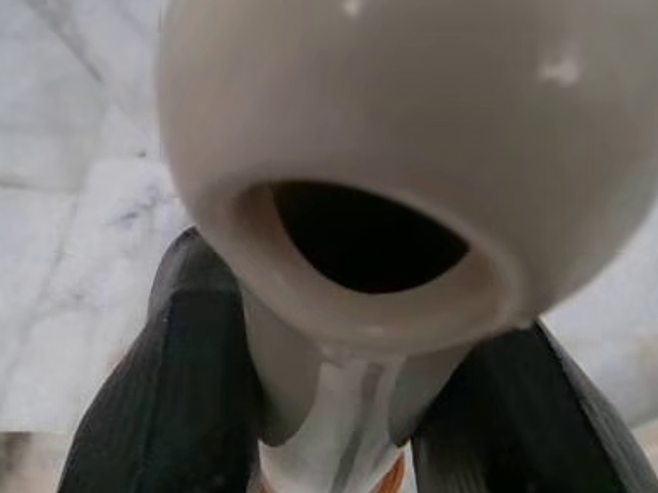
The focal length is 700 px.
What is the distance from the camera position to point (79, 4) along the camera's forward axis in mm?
1139

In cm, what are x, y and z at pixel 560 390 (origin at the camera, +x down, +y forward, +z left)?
(1.4, 7.2, -2.3)

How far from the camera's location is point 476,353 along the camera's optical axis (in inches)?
2.83

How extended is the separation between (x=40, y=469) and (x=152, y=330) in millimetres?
792

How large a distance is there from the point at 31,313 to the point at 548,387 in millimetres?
887

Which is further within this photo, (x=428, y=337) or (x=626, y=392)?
(x=626, y=392)

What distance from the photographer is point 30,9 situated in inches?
44.77

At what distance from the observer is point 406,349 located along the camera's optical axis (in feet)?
0.195

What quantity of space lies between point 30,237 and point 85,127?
19.1 cm

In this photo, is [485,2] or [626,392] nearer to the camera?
[485,2]

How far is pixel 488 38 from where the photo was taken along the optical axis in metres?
0.055

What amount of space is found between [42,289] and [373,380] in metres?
0.895

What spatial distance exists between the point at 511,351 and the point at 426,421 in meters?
0.025

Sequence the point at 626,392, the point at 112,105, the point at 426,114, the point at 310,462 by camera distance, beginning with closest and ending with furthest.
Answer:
the point at 426,114, the point at 310,462, the point at 626,392, the point at 112,105

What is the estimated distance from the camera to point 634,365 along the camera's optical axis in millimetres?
837

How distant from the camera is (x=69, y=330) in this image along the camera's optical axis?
85.1cm

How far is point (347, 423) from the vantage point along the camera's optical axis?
7.3 centimetres

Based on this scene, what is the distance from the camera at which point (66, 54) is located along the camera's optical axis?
3.547 ft

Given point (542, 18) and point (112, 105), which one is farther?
point (112, 105)

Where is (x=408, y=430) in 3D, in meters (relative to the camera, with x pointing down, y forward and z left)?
(0.022, 0.085, -0.009)

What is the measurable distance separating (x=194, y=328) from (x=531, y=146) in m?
0.036

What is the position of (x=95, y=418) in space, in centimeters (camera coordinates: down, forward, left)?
(1.8, 7.2, 2.4)

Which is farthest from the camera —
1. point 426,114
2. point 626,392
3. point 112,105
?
point 112,105
